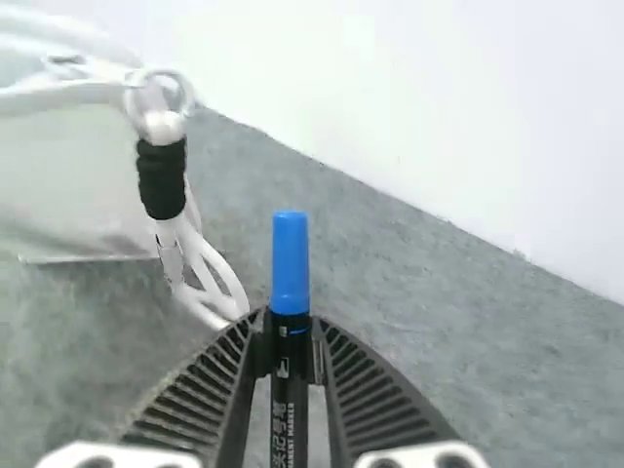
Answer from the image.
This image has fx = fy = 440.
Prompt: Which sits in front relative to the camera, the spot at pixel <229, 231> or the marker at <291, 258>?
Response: Going with the marker at <291, 258>.

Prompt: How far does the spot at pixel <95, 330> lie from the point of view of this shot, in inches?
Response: It's roughly 11.0 in from the lens.

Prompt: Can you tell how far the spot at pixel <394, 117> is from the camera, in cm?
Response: Estimated at 44.3 cm.

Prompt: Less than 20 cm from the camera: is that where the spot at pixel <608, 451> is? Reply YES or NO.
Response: NO

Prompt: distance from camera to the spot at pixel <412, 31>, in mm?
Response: Depth: 389 mm.

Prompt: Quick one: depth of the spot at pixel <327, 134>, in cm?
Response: 49.5 cm, roughly.

